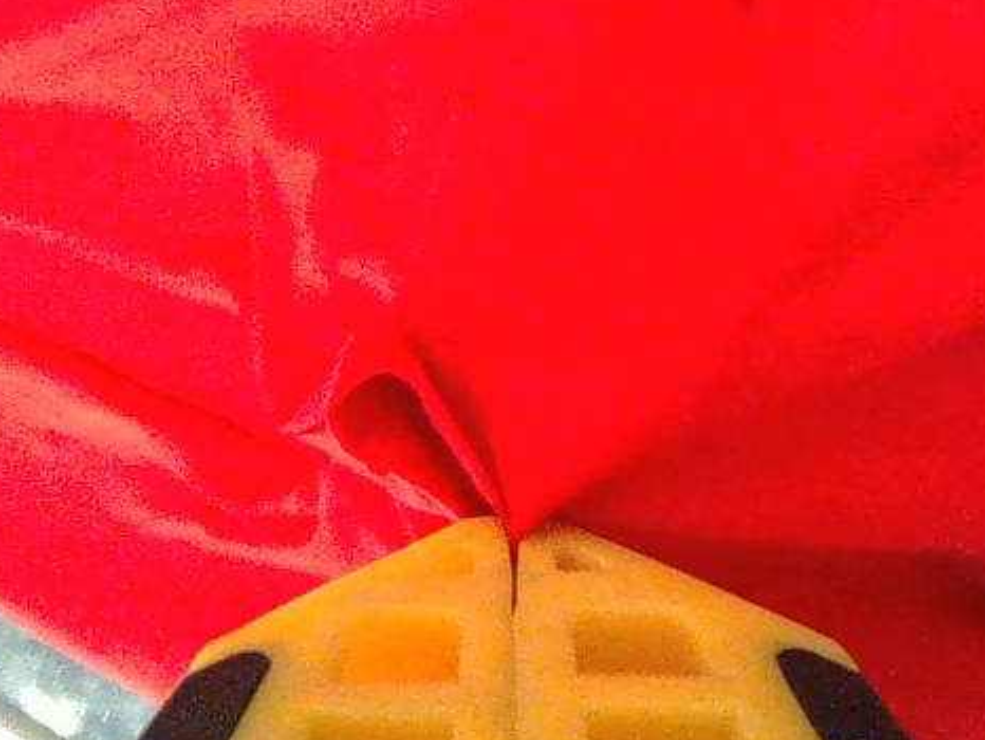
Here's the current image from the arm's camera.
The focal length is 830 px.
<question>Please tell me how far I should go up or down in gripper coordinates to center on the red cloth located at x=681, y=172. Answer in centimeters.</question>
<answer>2.9 centimeters up</answer>
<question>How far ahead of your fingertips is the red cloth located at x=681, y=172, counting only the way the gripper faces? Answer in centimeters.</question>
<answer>approx. 4.8 centimeters</answer>
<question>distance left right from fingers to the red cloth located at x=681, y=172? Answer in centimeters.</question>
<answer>2.4 centimeters right</answer>
